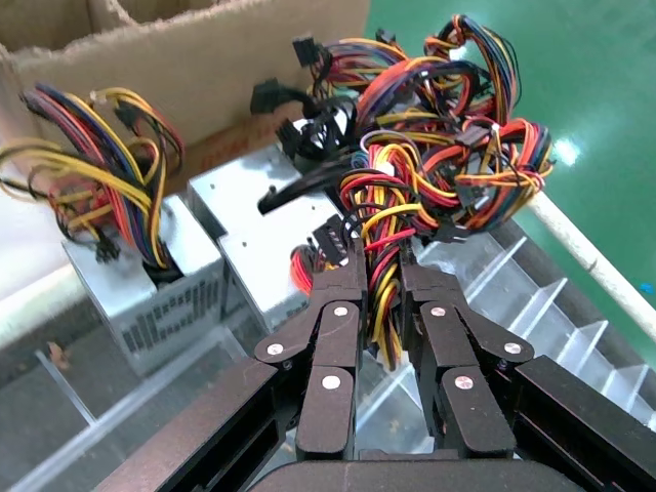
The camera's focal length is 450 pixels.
Prompt: From where the camera is, is the power supply at column 257, row 232 the more distant one compared to the surface at column 527, row 294?
Response: No

Prompt: Give me the range from the camera to the surface at column 174, row 78. Report lengths in centimetres. Reply in plain English.
Response: 37.7 cm.

Prompt: What's the spatial distance between the surface at column 113, row 274 and the power supply at column 257, row 232? Report lengths in centimetres. Reply in plain English.
Response: About 9.8 cm apart.

Prompt: Say which is more distant from the camera: the surface at column 144, row 32 or the surface at column 561, row 282. Reply in plain English.
Response: That's the surface at column 561, row 282.

Prompt: In this picture, how far from the camera is the surface at column 519, row 186? Report lengths in centimetres. Reply in plain English.
Response: The camera is 27.5 cm from the surface at column 519, row 186.

